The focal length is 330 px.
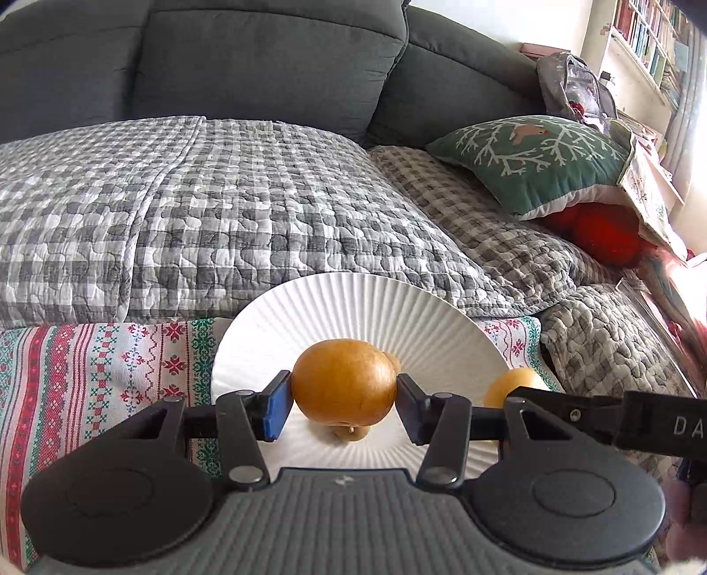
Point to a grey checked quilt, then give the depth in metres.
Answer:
(221, 212), 0.271 metres

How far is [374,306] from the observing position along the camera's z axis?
0.267 metres

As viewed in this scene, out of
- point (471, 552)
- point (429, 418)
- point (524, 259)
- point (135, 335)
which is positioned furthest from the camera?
point (524, 259)

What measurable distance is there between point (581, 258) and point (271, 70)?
25.77 inches

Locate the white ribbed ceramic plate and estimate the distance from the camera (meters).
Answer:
(354, 305), 0.263 meters

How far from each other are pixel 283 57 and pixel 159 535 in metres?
0.729

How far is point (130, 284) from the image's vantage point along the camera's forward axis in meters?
0.216

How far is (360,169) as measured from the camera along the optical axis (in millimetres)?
486

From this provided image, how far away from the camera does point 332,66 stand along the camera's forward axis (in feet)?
1.830

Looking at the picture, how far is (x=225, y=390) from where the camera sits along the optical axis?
174 mm

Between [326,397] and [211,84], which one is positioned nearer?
[326,397]

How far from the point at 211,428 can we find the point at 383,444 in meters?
0.144

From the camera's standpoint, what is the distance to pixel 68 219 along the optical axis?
207mm

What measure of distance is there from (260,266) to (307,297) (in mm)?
48

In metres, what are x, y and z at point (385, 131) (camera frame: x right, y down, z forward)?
(0.096, -0.394, 0.682)

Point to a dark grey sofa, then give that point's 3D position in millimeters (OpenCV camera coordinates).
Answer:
(265, 62), at (-157, -483, 521)

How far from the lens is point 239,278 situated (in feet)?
0.827

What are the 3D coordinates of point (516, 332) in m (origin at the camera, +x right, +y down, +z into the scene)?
(0.169, 0.030, 0.291)

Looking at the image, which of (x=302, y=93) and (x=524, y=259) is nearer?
(x=524, y=259)

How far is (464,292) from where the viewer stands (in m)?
0.302
